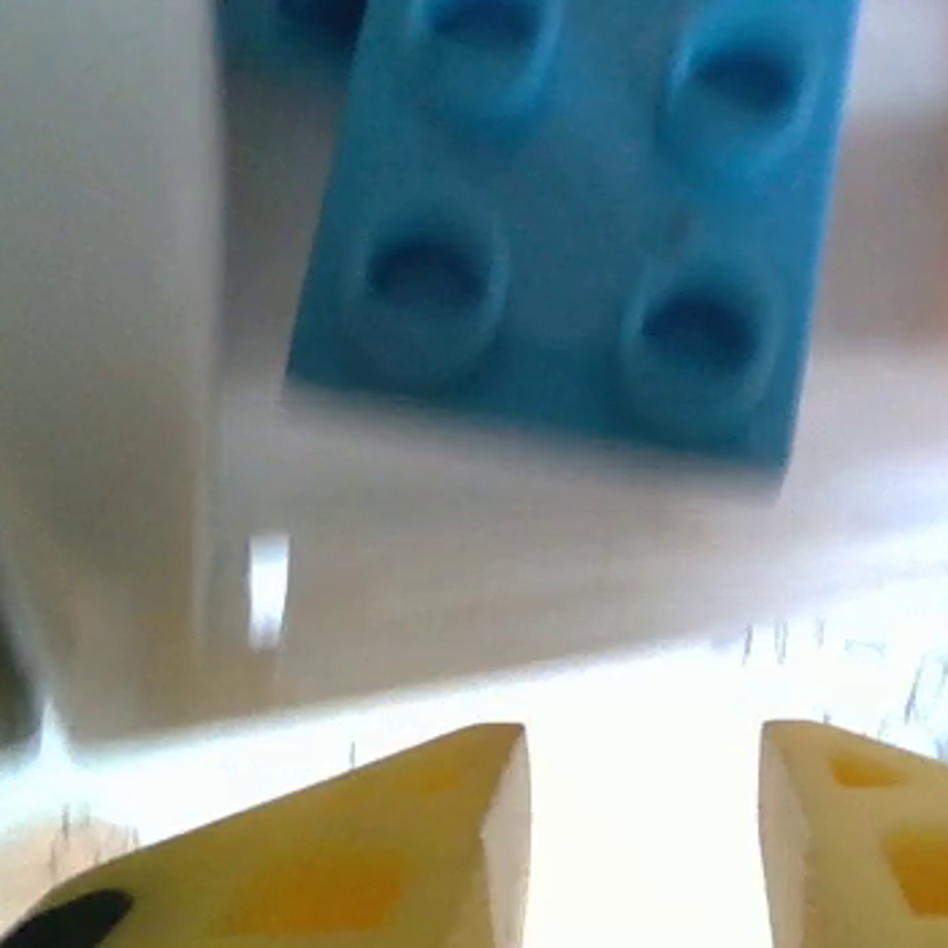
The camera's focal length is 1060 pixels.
In a straight line, how far is the blue lego @ x=578, y=196 from the fingertips, in inches? Roughly is fine.
2 inches
